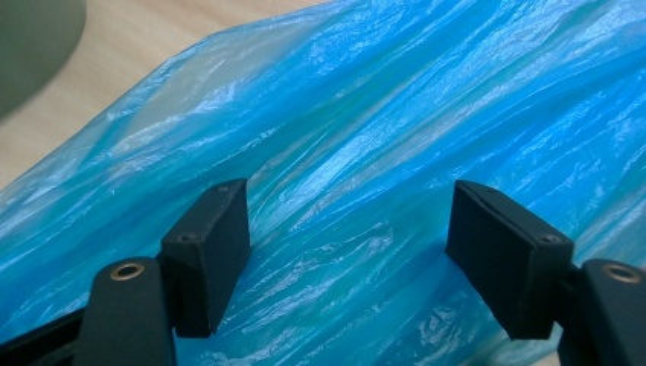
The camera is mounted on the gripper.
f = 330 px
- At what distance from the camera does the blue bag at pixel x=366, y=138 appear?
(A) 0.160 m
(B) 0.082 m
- (A)
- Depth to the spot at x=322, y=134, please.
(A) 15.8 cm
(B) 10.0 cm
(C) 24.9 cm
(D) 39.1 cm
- (A)
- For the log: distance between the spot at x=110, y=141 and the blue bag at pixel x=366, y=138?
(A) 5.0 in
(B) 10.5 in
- (A)
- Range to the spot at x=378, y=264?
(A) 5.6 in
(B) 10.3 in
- (A)
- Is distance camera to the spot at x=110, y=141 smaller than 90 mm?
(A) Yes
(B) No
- (B)
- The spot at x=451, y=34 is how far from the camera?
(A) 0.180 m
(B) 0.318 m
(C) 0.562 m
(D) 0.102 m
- (A)
